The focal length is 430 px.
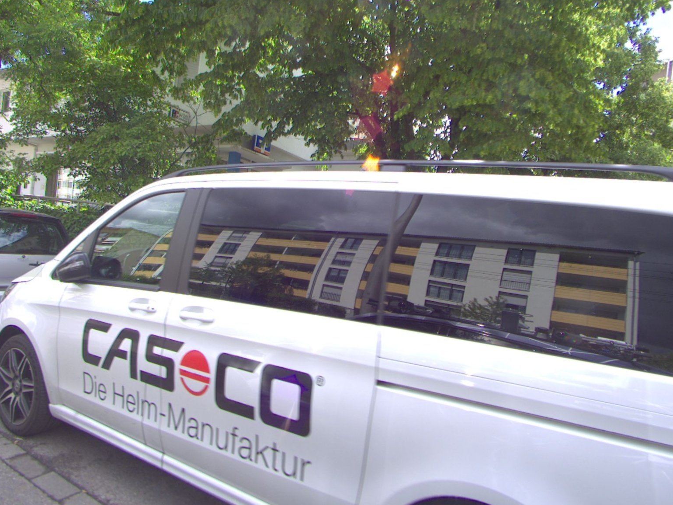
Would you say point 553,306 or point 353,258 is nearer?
point 553,306

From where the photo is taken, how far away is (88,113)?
26.8 feet

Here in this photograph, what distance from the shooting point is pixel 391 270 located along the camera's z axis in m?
1.74

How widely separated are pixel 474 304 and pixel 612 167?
0.64m

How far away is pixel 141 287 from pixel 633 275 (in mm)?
2277

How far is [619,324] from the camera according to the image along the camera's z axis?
135cm

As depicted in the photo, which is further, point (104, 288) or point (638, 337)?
point (104, 288)

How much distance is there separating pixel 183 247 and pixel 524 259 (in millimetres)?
1681

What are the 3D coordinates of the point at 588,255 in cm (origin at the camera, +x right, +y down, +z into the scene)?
(81, 1, 140)

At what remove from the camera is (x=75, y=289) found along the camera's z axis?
273 centimetres

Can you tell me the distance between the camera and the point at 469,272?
1554mm

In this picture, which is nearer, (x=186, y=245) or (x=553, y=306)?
(x=553, y=306)

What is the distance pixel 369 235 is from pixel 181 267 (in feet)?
3.62

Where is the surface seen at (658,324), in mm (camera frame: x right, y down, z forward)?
(978, 210, 1330)

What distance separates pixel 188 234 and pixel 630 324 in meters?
1.96

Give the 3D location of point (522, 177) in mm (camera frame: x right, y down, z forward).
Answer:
(644, -249, 1518)

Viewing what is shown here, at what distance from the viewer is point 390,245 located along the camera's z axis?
1.74 metres

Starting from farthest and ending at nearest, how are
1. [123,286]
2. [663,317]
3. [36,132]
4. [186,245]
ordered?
[36,132] > [123,286] > [186,245] > [663,317]

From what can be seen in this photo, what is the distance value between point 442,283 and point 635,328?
595mm

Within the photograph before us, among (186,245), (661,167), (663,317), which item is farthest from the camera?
(186,245)

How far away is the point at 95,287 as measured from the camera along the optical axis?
2.65 metres

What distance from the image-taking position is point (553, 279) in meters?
1.45

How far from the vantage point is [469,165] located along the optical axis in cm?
178
